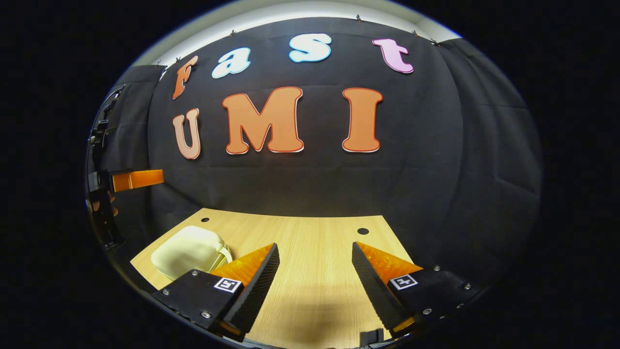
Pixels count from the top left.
**Question:** What's the depth of the black cloth wall at (436, 160) in this frame in millimetres?
**Answer:** Close to 580 millimeters.

**Question:** At what distance from the camera does the surface at (350, 284) appear in millimetres?
**Answer:** Around 349 millimeters.

**Question:** Compute the depth of the surface at (355, 285) in camera coordinates. Report lengths in millimetres.
**Answer:** Estimated at 342 millimeters.

**Question:** From the camera's viewpoint, is the surface at (286, 261) closer in than the surface at (361, 179)? (yes/no)
**Answer:** yes

**Question:** Straight-line distance, the surface at (355, 285) to the black cloth wall at (436, 160) in millimetres?
**Answer:** Approximately 709 millimeters.

**Question:** What's the depth of the surface at (257, 103) in this frame in millimetres?
**Answer:** 535 millimeters, roughly.

**Question:** Tell me if the surface at (242, 277) is farther away than the surface at (389, 95). (yes/no)
**Answer:** no

